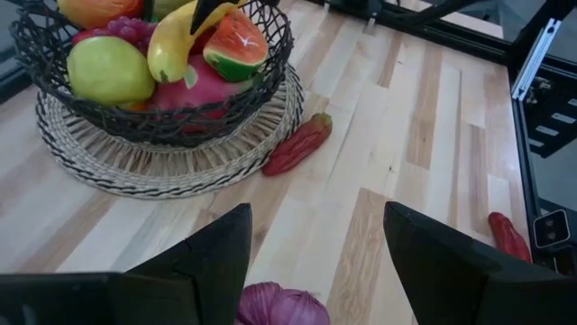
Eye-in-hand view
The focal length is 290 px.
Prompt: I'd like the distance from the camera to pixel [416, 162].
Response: 17 inches

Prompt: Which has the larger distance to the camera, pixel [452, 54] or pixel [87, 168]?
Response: pixel [452, 54]

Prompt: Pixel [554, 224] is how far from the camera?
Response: 14 inches

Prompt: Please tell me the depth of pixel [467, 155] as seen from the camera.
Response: 18 inches

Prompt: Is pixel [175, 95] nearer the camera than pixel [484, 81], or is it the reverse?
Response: pixel [175, 95]

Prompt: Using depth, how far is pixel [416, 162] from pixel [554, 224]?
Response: 7 inches

